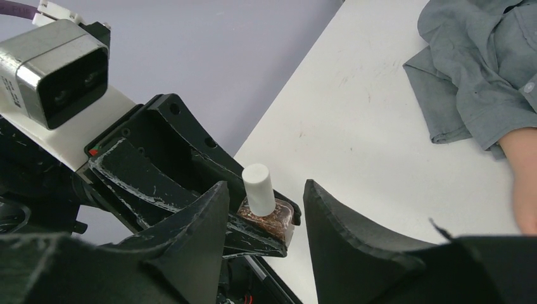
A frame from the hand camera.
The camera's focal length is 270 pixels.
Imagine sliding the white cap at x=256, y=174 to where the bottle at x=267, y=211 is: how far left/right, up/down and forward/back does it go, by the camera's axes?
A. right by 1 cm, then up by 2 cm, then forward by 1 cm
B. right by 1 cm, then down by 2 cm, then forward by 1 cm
B.
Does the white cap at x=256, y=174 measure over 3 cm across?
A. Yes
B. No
B.
